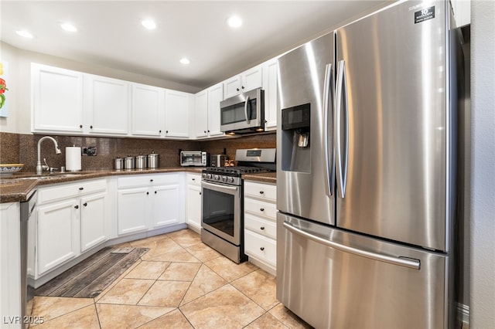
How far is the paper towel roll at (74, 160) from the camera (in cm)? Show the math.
Endpoints: (73, 146), (73, 172)
Actual size ≈ 32.5 cm
Apparent size = 172 − 146 = 26 px
Focal length ≈ 210 px
Distance = focal length × actual size / apparent size = 210 × 32.5 / 26 = 262.5 cm
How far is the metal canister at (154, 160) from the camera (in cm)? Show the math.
Endpoints: (153, 151), (153, 168)
Actual size ≈ 27.8 cm
Apparent size = 168 − 151 = 17 px
Distance = focal length × actual size / apparent size = 210 × 27.8 / 17 = 343.4 cm
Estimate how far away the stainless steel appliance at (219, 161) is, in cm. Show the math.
Endpoints: (210, 160), (227, 160)
Actual size ≈ 28.0 cm
Apparent size = 227 − 210 = 17 px
Distance = focal length × actual size / apparent size = 210 × 28.0 / 17 = 345.9 cm
